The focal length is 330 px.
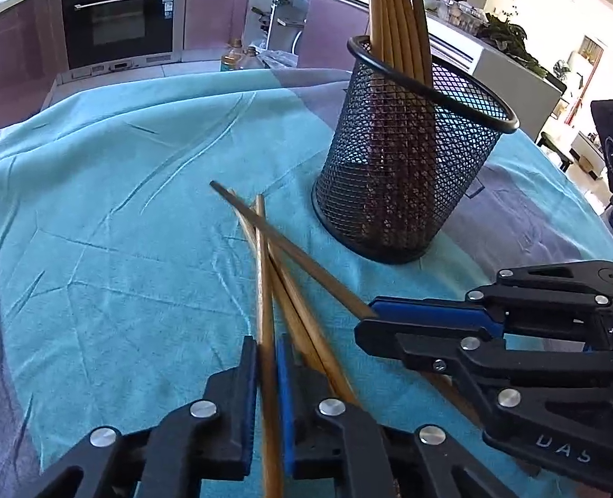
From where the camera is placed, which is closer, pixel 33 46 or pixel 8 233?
pixel 8 233

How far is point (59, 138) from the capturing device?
0.155 meters

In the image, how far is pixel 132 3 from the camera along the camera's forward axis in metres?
1.352

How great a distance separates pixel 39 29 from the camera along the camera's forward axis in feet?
3.444

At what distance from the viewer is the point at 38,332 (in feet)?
0.309

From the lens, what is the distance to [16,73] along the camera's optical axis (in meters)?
0.801

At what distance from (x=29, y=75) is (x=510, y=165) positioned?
186.3 cm

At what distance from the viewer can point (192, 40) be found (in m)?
1.776

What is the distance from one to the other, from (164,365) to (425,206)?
0.128 meters

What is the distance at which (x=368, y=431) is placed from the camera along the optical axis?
0.212ft

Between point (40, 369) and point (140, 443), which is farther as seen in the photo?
point (40, 369)

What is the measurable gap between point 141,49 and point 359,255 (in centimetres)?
227.8

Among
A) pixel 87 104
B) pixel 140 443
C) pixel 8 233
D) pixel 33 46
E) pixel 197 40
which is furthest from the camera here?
pixel 197 40

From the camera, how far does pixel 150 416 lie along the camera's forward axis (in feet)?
0.301

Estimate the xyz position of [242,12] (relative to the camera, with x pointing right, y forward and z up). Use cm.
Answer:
(-34.5, 163.9, 150.9)

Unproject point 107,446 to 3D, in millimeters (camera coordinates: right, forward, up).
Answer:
(-42, 51, -43)

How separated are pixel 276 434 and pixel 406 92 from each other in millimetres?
125

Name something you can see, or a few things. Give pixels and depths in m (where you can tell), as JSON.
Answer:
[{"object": "black mesh cup", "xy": [409, 154]}, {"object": "oven", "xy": [119, 21], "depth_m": 1.411}]
